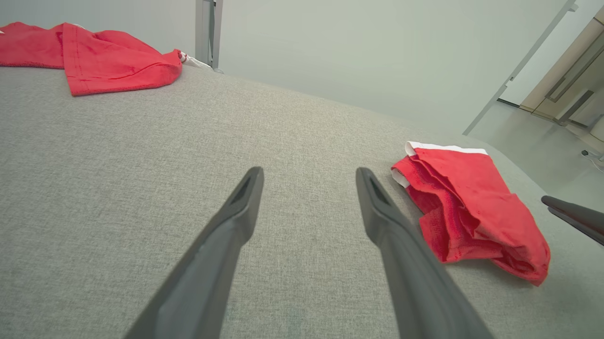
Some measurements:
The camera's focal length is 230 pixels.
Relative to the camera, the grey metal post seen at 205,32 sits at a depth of 62.4 centimetres.
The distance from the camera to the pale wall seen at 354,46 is 66.4 centimetres.
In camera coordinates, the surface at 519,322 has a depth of 21.1 centimetres.
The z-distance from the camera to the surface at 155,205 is 18.4 centimetres.
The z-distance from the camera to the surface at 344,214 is 22.9 centimetres.
